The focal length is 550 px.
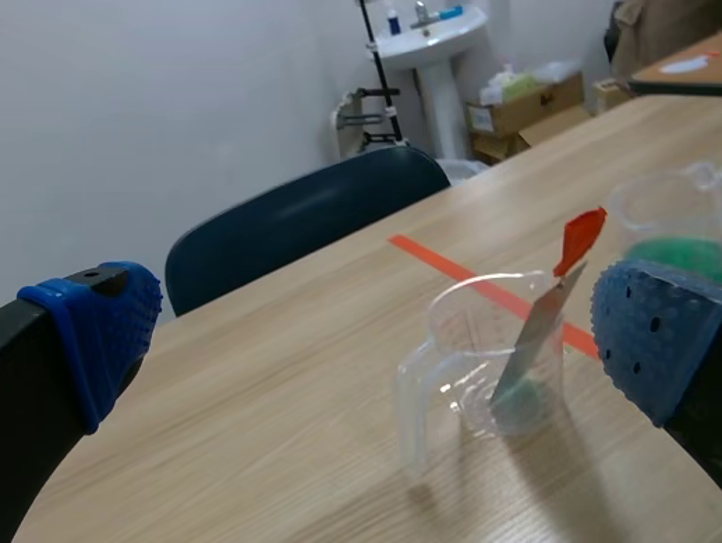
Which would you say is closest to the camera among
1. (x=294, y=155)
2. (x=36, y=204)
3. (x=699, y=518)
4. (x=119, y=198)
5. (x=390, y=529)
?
(x=699, y=518)

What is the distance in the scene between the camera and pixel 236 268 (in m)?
0.731

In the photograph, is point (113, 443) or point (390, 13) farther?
point (390, 13)

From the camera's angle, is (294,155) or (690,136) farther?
(294,155)

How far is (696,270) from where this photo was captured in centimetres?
42.9

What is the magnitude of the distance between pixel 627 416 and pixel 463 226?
13.70 inches

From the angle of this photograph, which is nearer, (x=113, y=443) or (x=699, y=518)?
(x=699, y=518)

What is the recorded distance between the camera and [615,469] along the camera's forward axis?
34.4cm

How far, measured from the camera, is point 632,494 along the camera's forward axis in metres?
0.328

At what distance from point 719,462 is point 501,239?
0.561 meters

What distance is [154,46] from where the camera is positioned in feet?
4.505

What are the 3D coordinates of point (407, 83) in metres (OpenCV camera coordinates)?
(0.218, -0.889, 2.582)

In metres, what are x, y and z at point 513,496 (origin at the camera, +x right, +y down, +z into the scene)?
(0.095, 0.140, 0.347)

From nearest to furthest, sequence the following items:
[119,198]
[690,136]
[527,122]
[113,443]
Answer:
[113,443] < [690,136] < [119,198] < [527,122]

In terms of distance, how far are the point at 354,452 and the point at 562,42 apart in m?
2.591

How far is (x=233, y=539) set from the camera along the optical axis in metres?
0.372

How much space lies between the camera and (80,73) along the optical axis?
1.167 metres

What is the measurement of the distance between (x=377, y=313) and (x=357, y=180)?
289mm

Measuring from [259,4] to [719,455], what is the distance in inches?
84.49

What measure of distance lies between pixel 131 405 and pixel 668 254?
50.3 centimetres

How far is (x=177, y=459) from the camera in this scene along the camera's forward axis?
1.501 feet

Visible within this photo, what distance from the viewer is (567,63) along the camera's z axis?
245.5 centimetres

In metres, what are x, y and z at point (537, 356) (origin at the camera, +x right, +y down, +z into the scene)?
(0.107, 0.052, 0.339)
